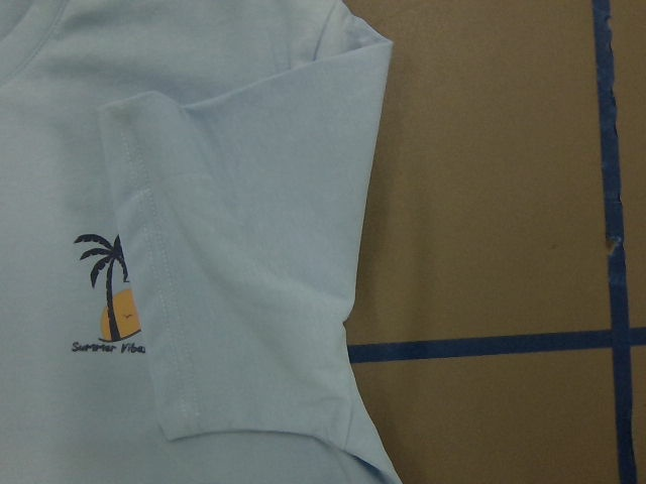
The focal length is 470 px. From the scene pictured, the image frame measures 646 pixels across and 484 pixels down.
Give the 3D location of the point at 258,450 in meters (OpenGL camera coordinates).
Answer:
(-0.035, -0.111, -0.247)

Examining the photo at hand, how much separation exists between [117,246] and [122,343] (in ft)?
0.169

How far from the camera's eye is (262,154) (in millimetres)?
252

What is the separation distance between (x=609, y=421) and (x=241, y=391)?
0.651ft

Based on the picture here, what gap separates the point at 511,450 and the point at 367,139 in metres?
0.184

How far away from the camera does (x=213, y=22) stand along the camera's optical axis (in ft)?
0.827

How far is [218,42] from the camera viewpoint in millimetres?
252

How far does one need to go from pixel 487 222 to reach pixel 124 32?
221 mm

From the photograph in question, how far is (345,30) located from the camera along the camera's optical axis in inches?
9.94

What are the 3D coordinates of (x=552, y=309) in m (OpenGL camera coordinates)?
(0.123, -0.037, -0.252)

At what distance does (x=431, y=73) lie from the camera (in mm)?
254

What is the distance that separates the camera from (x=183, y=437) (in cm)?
24.5

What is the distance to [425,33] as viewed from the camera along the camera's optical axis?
10.00 inches

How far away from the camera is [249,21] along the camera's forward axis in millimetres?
252

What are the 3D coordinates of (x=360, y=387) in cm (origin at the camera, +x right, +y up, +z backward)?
(2.0, -7.9, -25.0)

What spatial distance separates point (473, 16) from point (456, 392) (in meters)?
0.205

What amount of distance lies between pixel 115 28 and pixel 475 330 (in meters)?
0.254

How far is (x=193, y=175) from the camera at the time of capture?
0.250 meters
